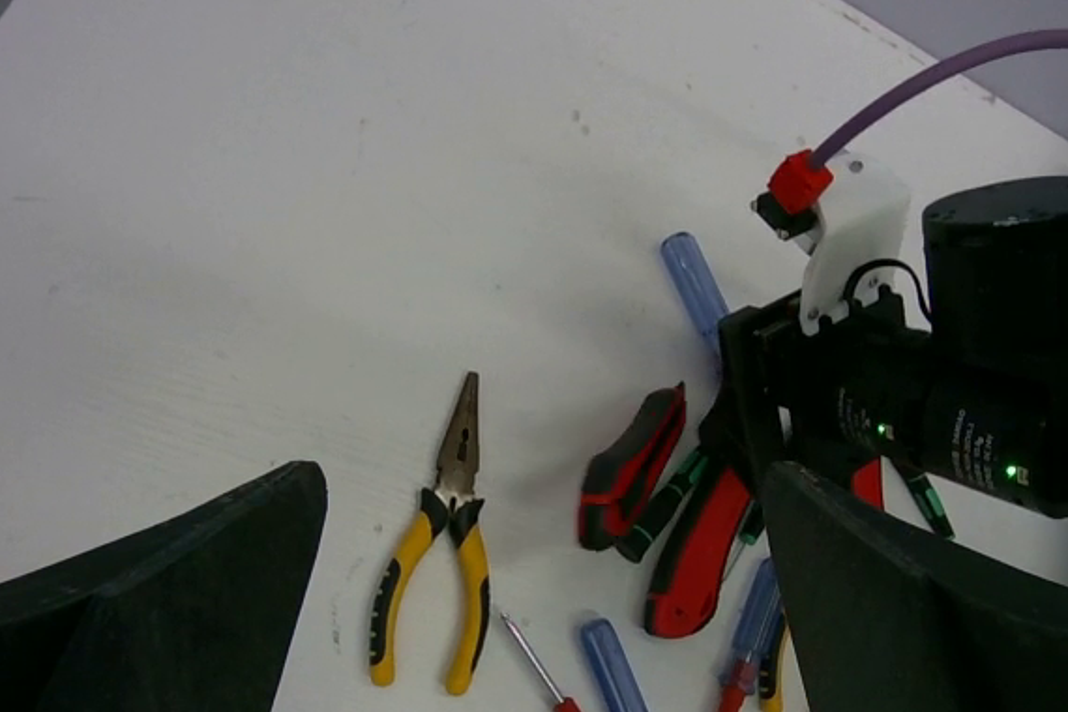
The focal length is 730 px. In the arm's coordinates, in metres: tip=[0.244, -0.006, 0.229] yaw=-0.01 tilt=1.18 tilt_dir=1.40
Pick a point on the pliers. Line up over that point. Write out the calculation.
Pliers: pixel (450, 508)
Where the gripper would land: (391, 546)
Error right in the image ~ 0.028 m
Error up in the image ~ 0.018 m
Image right, in the arm's axes = (cos(yaw), sin(yaw)) = (cos(-0.01), sin(-0.01)) = (1.000, -0.010)
Image up, in the arm's axes = (-sin(yaw), cos(yaw)) = (0.010, 1.000)
Move = error right * image right + error up * image up = 0.028 * (1.000, -0.010) + 0.018 * (0.010, 1.000) = (0.028, 0.018) m
New position = tip + move = (0.244, -0.006) + (0.028, 0.018) = (0.272, 0.012) m
Distance to move = sqrt(0.028**2 + 0.018**2) = 0.033 m
Lined up before moving (within 0.02 m)? 0.033 >= 0.02, so no
